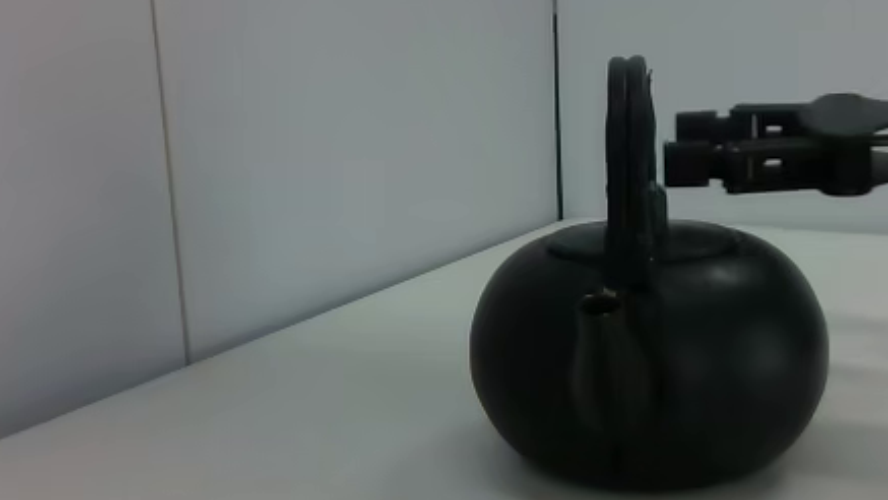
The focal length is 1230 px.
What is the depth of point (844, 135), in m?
0.463
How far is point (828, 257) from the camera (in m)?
0.807
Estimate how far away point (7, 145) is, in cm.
56.9
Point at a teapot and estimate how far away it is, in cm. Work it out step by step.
Pixel: (649, 350)
Opposite edges: (489, 411), (734, 230)
Span in pixels = sqrt((734 - 489)^2 + (411 - 230)^2) = 305 px
Real span ≈ 11.4 cm
Depth = focal length * real span / span in pixels = 1230 * 11.4 / 305 = 46.0 cm
